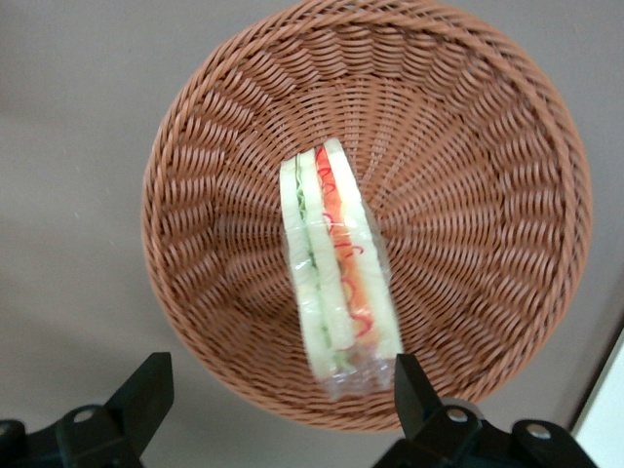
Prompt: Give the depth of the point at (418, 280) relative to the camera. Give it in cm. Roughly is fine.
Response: 29 cm

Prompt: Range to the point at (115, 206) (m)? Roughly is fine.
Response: 0.31 m

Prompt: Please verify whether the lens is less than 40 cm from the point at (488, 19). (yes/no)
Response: yes

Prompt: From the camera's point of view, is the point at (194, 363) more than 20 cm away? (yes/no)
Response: yes

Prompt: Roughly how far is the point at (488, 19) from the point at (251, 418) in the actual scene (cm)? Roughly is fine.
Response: 37 cm

